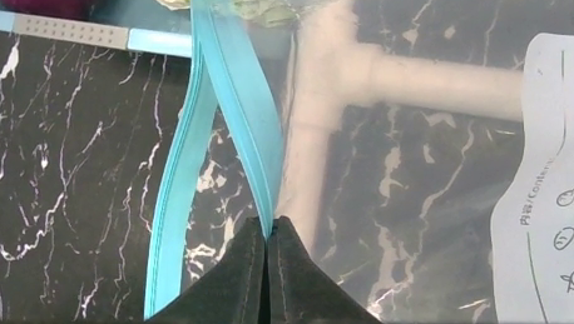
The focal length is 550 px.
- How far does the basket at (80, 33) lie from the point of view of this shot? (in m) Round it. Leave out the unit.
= 0.28
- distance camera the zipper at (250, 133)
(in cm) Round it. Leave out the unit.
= 13
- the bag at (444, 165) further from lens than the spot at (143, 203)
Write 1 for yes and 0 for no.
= 0
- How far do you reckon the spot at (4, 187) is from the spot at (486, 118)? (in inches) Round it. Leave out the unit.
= 14
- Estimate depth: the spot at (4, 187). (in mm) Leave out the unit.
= 414
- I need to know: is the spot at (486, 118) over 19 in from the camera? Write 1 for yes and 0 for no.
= 0
